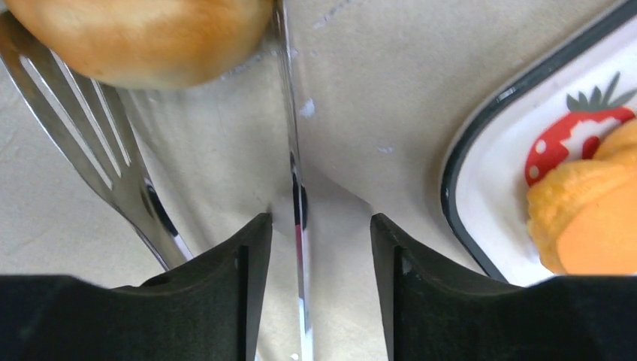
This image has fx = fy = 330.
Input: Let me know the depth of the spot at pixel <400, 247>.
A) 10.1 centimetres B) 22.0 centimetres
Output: A
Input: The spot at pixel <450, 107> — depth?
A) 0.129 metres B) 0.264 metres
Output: A
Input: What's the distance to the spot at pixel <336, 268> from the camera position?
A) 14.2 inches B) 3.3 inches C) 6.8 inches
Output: C
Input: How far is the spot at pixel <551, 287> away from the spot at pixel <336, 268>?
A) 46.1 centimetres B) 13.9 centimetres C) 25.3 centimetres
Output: B
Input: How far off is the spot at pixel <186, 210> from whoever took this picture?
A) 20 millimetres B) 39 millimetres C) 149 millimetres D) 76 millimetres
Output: C
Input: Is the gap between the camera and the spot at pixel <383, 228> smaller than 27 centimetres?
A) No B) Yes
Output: B
